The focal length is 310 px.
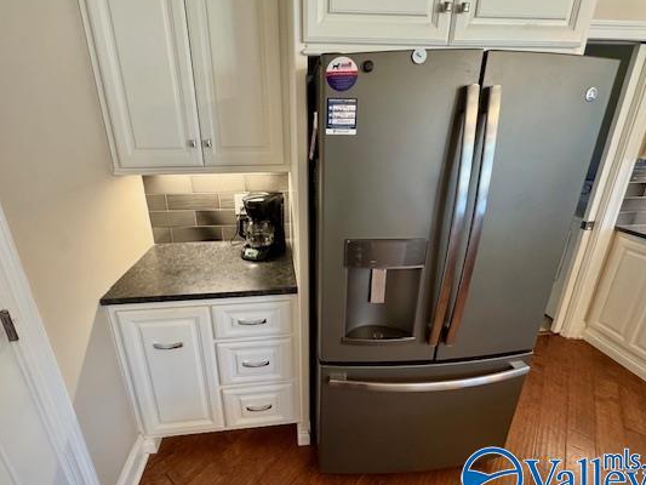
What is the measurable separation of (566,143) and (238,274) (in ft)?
4.41

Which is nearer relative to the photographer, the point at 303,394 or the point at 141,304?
the point at 141,304

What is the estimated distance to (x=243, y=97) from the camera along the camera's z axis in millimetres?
1330

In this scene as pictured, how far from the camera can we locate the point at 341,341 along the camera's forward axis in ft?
3.93

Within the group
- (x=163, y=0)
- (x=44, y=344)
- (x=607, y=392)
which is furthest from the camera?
(x=607, y=392)

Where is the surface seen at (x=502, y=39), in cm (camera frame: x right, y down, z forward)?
(60, -68, 108)

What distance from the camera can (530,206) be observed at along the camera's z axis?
108cm

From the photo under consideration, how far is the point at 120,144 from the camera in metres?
1.32

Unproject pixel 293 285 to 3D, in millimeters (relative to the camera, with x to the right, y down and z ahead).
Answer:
(-132, 189, 1376)

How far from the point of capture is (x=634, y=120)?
1966mm

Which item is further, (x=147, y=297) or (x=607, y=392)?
(x=607, y=392)

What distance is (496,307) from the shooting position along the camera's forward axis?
1207 mm

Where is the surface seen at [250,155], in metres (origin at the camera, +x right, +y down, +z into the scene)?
(-0.34, -0.40, 1.42)

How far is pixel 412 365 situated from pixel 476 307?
336 mm

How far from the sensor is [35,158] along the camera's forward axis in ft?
3.02

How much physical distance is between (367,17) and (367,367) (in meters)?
1.24

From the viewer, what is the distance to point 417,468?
4.82ft

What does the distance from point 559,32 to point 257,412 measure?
2.01 m

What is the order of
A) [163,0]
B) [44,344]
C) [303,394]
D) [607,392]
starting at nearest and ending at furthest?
[44,344]
[163,0]
[303,394]
[607,392]

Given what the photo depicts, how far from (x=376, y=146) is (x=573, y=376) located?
2243mm

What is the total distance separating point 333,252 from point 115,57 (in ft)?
3.81

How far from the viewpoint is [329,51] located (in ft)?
3.38

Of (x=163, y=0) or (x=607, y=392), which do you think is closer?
(x=163, y=0)
